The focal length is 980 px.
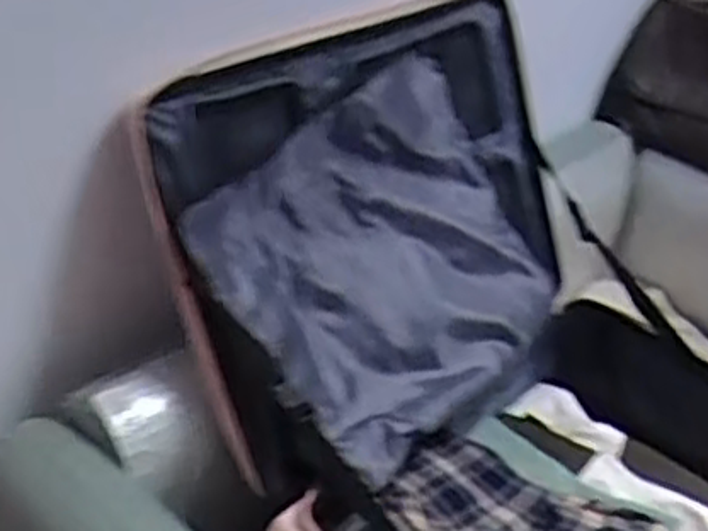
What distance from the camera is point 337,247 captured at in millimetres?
976

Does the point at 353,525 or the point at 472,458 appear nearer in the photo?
the point at 353,525

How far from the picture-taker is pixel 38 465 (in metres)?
0.798

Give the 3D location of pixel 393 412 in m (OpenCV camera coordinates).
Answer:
(0.038, 0.142, 0.945)

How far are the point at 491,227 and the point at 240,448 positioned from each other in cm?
38.9

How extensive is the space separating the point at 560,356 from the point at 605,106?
454mm

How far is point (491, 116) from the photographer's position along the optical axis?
1.108 meters

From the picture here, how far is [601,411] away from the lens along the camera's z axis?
1.155 meters

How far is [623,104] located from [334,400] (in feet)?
2.455

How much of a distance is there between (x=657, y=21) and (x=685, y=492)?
0.692m

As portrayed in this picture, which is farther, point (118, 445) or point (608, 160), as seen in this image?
point (608, 160)

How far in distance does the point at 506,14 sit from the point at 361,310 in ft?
1.292

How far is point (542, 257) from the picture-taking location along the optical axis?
1181 millimetres

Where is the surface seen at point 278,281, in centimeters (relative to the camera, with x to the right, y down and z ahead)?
(-7.1, 1.5, 92.1)

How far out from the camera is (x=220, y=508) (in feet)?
2.837

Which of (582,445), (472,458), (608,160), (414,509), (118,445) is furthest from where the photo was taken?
(608,160)

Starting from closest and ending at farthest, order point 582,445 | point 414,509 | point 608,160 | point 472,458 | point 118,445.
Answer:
point 118,445 → point 414,509 → point 472,458 → point 582,445 → point 608,160

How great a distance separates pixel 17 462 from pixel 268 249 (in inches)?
11.13

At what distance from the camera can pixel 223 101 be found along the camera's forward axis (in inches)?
35.16

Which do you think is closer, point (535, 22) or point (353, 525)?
point (353, 525)

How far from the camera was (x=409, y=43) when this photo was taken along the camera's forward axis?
1033 mm

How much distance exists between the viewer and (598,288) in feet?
4.851

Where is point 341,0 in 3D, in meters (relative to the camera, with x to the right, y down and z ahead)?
(-0.012, -0.243, 0.902)
